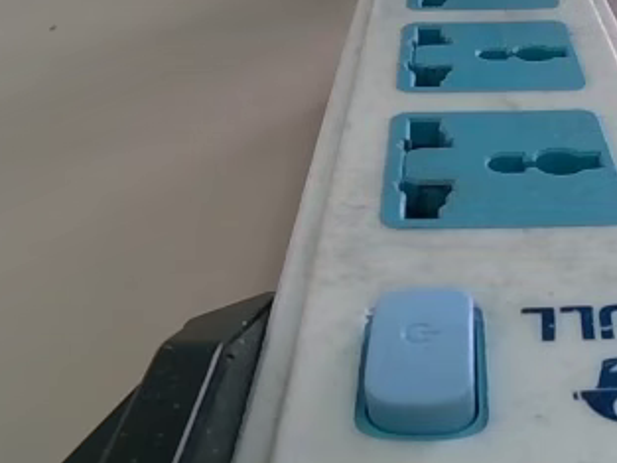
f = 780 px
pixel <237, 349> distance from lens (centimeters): 8.3
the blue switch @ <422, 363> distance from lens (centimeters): 7.3
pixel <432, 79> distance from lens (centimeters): 14.3
